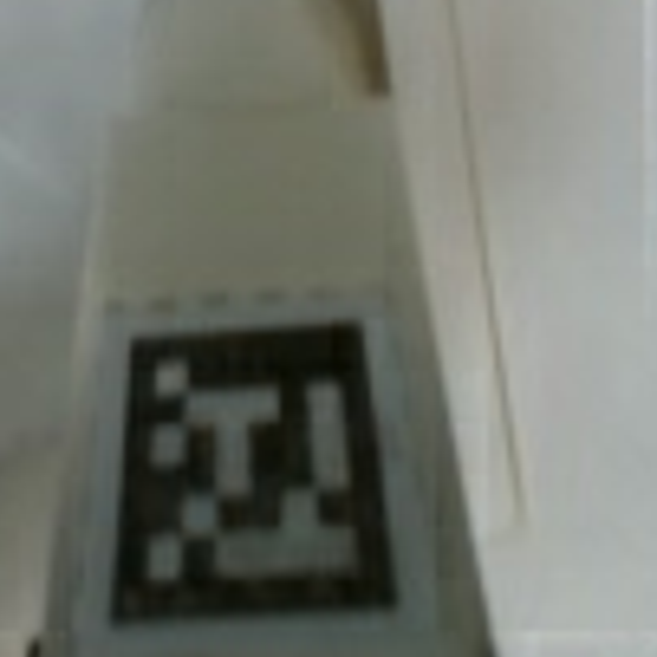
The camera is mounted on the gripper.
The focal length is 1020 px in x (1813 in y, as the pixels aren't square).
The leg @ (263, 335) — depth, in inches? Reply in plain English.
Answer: In camera coordinates, the leg @ (263, 335) has a depth of 3.4 in.
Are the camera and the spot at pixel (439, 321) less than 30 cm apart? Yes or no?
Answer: yes
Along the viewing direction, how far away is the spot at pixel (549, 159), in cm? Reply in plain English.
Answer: The z-distance from the camera to the spot at pixel (549, 159) is 10.9 cm.
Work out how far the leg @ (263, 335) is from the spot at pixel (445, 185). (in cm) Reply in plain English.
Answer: From the leg @ (263, 335) to the spot at pixel (445, 185) it is 3.0 cm.
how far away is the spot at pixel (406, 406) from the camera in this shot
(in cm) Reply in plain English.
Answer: The spot at pixel (406, 406) appears at a camera distance of 8.3 cm.
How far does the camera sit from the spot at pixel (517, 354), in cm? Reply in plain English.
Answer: Looking through the camera, the spot at pixel (517, 354) is about 11.7 cm away.
